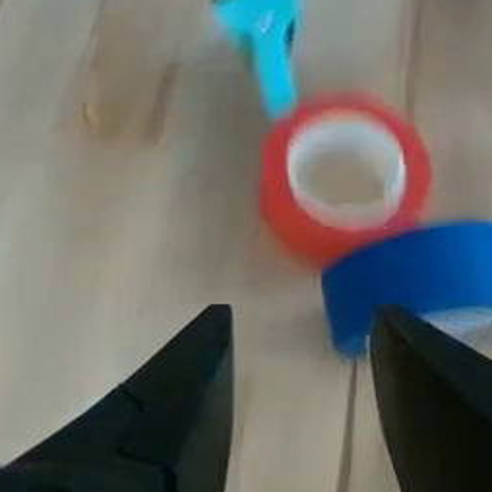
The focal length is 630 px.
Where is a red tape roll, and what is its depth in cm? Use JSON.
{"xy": [343, 138], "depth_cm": 24.3}
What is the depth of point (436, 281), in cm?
17.4
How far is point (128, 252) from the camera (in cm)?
23.6
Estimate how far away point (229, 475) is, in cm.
20.7
